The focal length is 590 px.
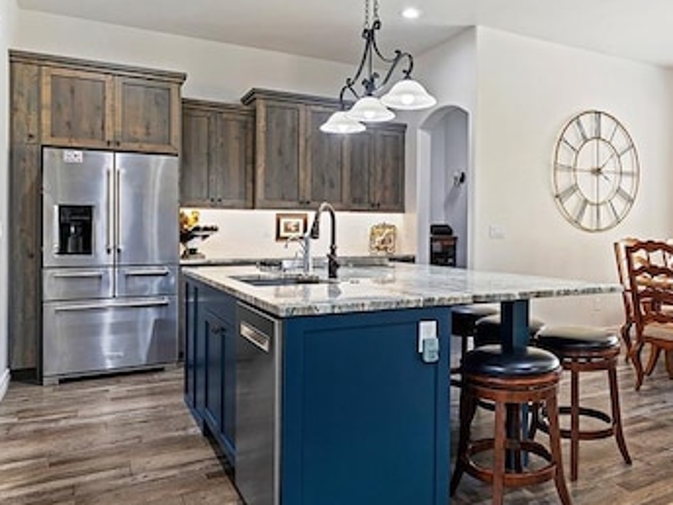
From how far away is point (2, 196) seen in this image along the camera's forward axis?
4645mm

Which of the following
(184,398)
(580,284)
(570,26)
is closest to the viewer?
(580,284)

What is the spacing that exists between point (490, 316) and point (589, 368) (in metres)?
0.82

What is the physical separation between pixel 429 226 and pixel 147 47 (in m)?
3.28

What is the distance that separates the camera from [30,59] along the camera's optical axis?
485 centimetres

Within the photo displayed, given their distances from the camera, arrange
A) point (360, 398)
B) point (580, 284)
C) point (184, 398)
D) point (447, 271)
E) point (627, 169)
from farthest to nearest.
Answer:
point (627, 169) > point (184, 398) > point (447, 271) > point (580, 284) > point (360, 398)

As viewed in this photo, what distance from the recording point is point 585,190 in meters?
5.78

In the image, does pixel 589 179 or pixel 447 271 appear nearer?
pixel 447 271

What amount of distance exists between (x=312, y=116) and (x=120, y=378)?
2.92 m

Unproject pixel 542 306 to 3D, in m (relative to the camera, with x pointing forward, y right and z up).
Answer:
(5.57, 2.05, -0.53)

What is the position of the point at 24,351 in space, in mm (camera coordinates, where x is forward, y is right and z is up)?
(4909, -2308, -741)

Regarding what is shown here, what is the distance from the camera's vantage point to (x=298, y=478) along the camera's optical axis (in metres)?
2.00

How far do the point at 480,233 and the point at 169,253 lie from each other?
8.73 feet

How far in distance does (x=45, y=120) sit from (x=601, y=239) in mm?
5166

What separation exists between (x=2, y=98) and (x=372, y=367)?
3881 millimetres

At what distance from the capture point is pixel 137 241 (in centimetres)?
498

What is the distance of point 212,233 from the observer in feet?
19.5

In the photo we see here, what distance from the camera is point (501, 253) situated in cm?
534

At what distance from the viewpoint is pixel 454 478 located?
252cm

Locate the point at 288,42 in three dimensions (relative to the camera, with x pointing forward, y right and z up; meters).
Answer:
(5.91, -0.44, 2.08)

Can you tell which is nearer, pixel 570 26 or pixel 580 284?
pixel 580 284

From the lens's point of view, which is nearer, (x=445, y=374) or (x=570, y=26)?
(x=445, y=374)

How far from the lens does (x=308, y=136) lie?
5.93 m
